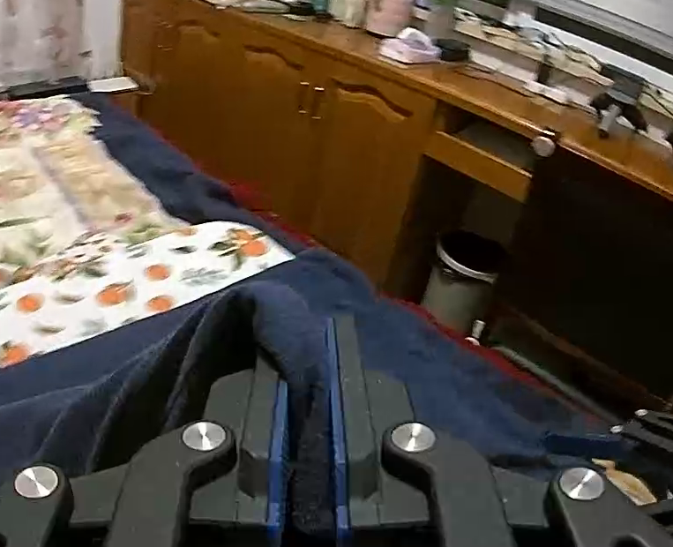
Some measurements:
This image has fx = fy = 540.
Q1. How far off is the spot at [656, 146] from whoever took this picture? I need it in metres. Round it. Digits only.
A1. 1.21

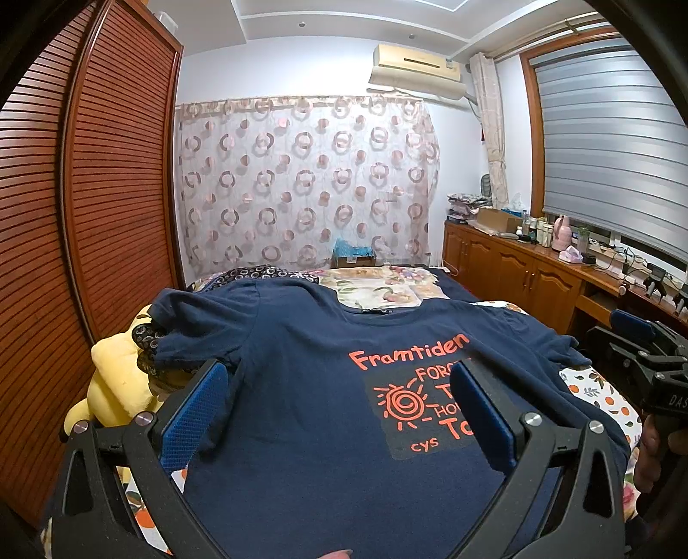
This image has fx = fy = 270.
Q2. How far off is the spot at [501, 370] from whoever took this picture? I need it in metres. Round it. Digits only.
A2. 0.31

